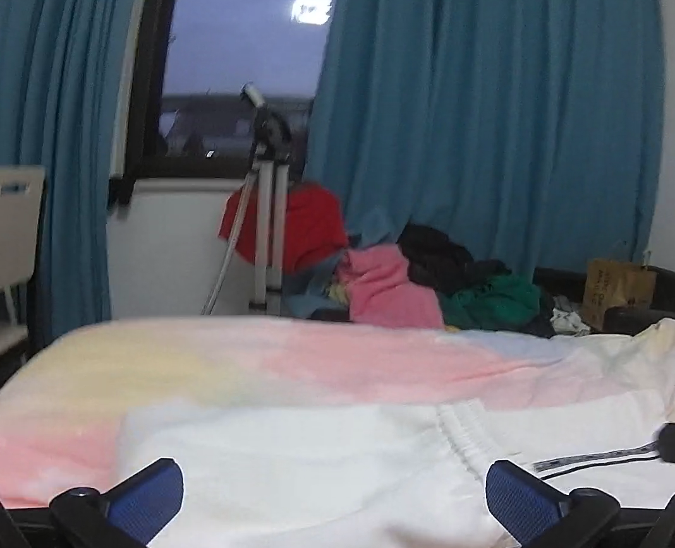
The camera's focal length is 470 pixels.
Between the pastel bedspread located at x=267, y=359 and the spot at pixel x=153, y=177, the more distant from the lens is the spot at pixel x=153, y=177.
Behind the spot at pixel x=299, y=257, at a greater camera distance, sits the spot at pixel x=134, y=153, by 32 cm.
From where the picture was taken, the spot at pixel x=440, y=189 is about 182 cm away.
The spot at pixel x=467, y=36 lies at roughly 171 cm from the camera.
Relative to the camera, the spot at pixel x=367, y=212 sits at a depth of 178 cm.
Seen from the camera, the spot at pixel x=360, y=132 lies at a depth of 175 cm.
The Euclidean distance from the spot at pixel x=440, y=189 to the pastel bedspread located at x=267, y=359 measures 138 cm.
